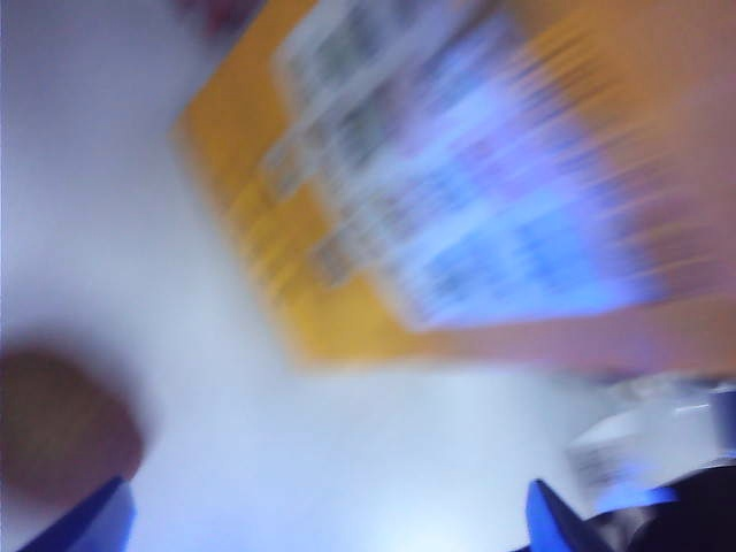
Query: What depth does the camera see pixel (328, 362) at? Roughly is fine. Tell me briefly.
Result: Depth: 11 inches.
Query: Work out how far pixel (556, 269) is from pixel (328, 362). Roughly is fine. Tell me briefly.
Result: 6 inches or so.
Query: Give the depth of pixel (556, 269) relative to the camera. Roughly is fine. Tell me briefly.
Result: Around 6 inches.
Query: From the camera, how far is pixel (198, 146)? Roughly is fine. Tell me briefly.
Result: It's 10 inches away.
